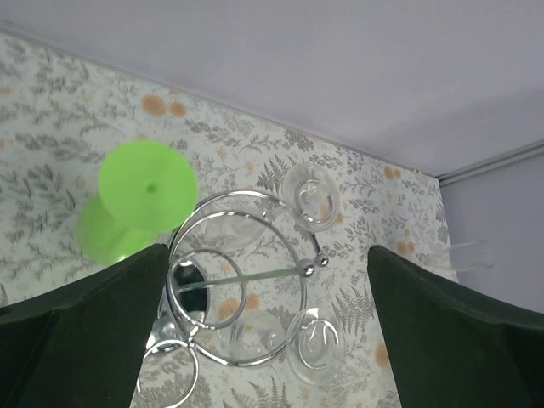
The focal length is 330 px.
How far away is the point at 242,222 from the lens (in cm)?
57.9

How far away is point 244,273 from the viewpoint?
0.56 m

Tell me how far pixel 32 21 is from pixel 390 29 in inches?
19.59

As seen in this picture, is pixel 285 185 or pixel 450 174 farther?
pixel 450 174

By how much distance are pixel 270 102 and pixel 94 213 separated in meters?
0.42

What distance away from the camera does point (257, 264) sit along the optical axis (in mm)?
573

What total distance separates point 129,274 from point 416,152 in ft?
2.93

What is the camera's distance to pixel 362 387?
0.63 meters

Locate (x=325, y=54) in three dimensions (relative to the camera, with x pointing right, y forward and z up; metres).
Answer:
(0.082, 0.518, 0.242)

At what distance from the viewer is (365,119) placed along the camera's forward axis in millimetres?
708

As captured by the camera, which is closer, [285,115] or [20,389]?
[20,389]

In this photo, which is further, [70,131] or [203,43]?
[203,43]

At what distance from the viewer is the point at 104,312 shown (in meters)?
0.09

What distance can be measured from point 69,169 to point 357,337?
58.6 centimetres

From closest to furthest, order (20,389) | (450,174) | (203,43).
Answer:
(20,389) → (203,43) → (450,174)

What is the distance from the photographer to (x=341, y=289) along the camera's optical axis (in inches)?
26.42

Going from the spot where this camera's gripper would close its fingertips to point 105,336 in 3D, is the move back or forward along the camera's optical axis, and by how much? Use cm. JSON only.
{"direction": "back", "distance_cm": 5.5}

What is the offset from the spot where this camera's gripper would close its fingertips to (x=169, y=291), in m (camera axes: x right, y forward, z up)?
(-0.139, 0.302, -0.096)

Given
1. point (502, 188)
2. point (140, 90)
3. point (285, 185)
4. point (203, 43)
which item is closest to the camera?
point (285, 185)

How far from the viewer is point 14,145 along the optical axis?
41.5 cm

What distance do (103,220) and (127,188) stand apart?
0.08 metres

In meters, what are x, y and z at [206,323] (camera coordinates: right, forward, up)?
(-0.102, 0.496, -0.173)

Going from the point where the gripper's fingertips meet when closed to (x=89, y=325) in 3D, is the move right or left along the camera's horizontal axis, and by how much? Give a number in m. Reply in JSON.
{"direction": "left", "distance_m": 0.044}

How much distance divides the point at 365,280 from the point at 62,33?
0.69 m

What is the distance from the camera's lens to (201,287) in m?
0.49

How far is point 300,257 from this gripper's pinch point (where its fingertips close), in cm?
49.3

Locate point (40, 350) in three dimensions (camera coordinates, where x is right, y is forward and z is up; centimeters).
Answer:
(-4.9, 6.8, -3.0)
